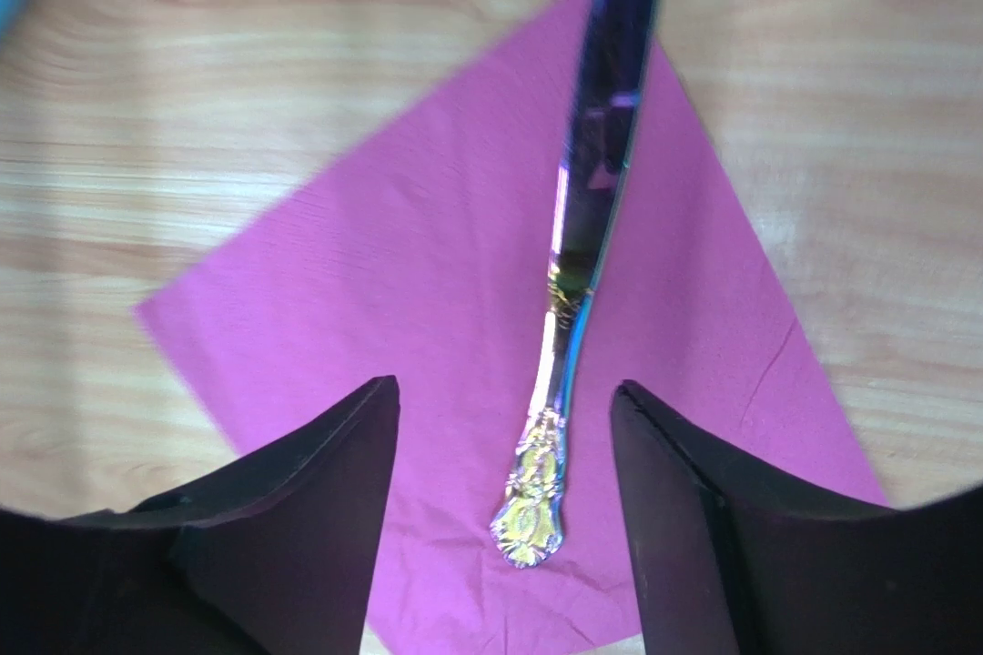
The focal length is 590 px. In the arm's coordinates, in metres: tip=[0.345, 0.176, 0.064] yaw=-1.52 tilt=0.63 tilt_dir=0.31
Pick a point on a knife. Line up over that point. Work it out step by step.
Knife: at (569, 292)
Going straight down, the gripper lands at: (530, 338)
Error right in the image ~ 0.013 m
Error up in the image ~ 0.016 m
Image right, in the arm's axes = (cos(yaw), sin(yaw)) = (cos(-1.52), sin(-1.52)) = (0.051, -0.999)
Image up, in the arm's axes = (-sin(yaw), cos(yaw)) = (0.999, 0.051)
Move = error right * image right + error up * image up = 0.013 * (0.051, -0.999) + 0.016 * (0.999, 0.051) = (0.017, -0.012) m
New position = tip + move = (0.345, 0.176) + (0.017, -0.012) = (0.362, 0.164) m
Length of the move = sqrt(0.017**2 + (-0.012)**2) = 0.021 m
Lined up before the move (within 0.02 m)? 0.021 >= 0.02, so no
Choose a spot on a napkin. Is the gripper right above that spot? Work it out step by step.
Napkin: at (379, 280)
Going straight down, the gripper lands at: (530, 338)
Error right in the image ~ -0.052 m
Error up in the image ~ 0.018 m
Image right, in the arm's axes = (cos(yaw), sin(yaw)) = (cos(-1.52), sin(-1.52)) = (0.051, -0.999)
Image up, in the arm's axes = (-sin(yaw), cos(yaw)) = (0.999, 0.051)
Move = error right * image right + error up * image up = -0.052 * (0.051, -0.999) + 0.018 * (0.999, 0.051) = (0.015, 0.053) m
New position = tip + move = (0.345, 0.176) + (0.015, 0.053) = (0.360, 0.229) m
Length of the move = sqrt(0.015**2 + 0.053**2) = 0.055 m
Lined up (within 0.02 m)? 0.055 >= 0.02, so no
